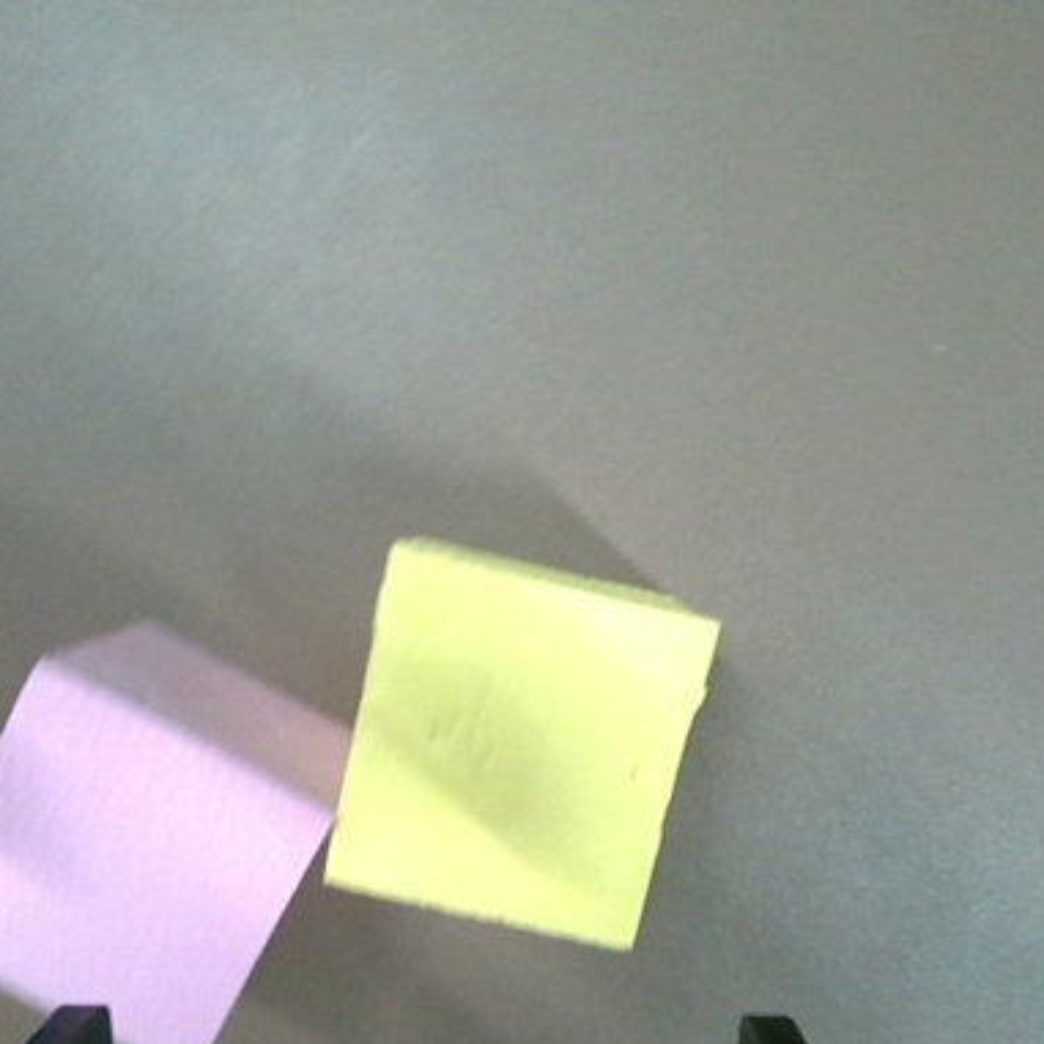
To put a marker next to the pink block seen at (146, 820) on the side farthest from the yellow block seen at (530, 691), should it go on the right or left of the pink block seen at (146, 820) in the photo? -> left
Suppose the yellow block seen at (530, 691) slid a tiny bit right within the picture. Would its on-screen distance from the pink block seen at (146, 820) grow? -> yes
